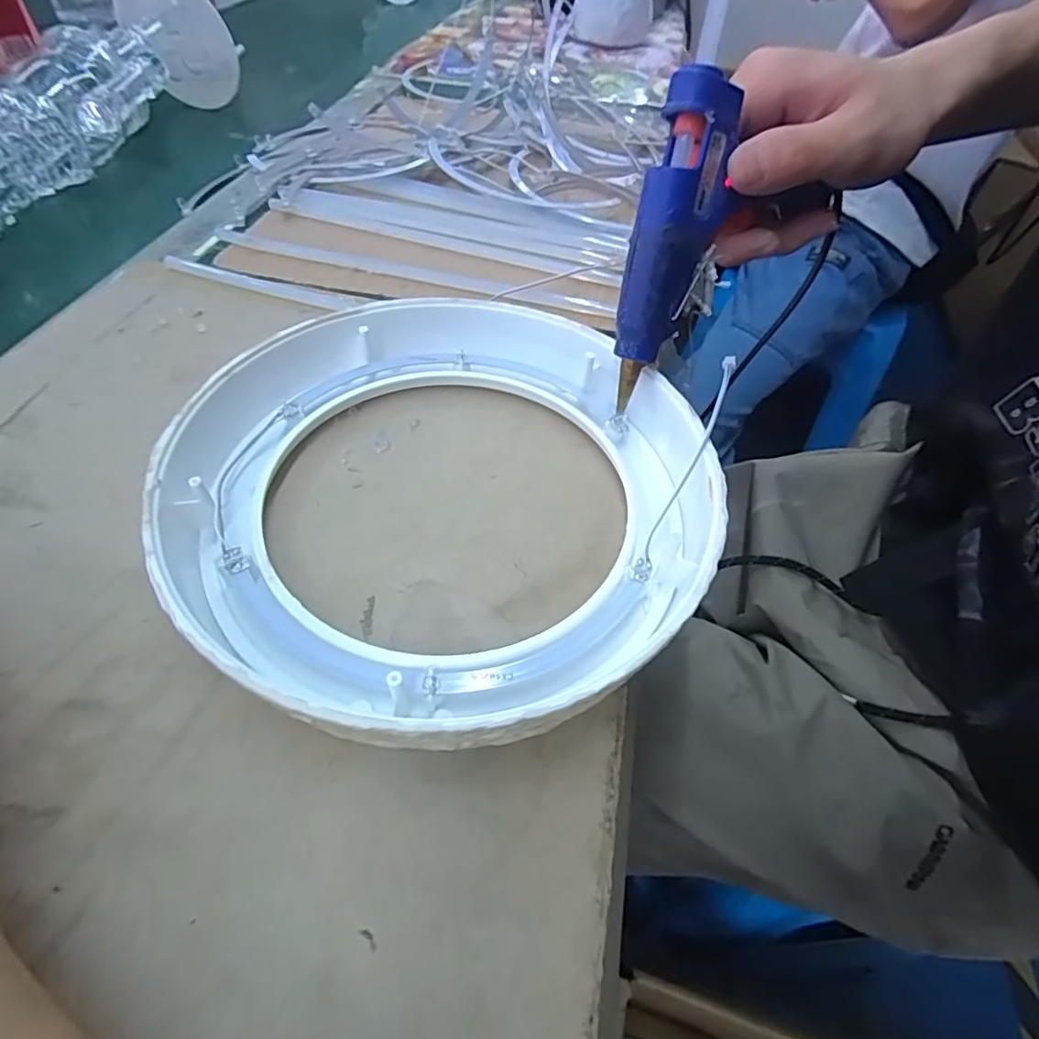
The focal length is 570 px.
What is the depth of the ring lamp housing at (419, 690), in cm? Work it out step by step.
Edges: (143, 518), (729, 518)
Physical size ≈ 24.2 cm
Apparent size = 729 - 143 = 586 px
Depth = focal length × physical size / apparent size = 570 × 24.2 / 586 = 23.5 cm
